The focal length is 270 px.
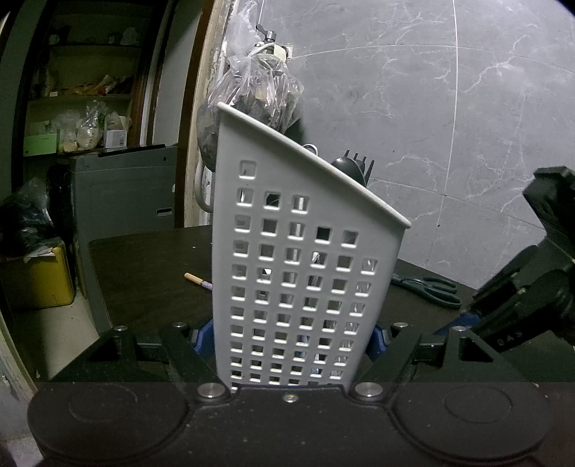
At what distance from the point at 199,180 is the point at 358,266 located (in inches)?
24.46

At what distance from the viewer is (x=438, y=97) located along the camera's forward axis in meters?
0.38

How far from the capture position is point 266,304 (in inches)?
3.80

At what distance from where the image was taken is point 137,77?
1.35 metres

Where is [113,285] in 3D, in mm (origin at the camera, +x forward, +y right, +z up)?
(268, -210, -45)

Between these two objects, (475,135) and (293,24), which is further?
(293,24)

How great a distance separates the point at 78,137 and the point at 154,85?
2.049 ft

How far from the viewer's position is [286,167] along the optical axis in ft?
0.26

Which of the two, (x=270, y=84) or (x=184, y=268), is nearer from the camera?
(x=184, y=268)

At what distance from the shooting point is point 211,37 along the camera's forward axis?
2.013ft

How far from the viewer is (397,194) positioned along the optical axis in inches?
19.14

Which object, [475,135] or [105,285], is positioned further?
[475,135]

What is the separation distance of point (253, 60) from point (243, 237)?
578 millimetres

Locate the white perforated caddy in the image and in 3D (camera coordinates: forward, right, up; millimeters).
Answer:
(302, 273), at (91, 4, -9)

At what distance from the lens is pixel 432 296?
0.34 metres

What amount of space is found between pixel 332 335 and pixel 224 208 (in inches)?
2.42

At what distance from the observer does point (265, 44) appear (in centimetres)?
54.1

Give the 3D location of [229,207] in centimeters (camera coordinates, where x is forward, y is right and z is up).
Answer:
(8.5, -2.0, 1.3)
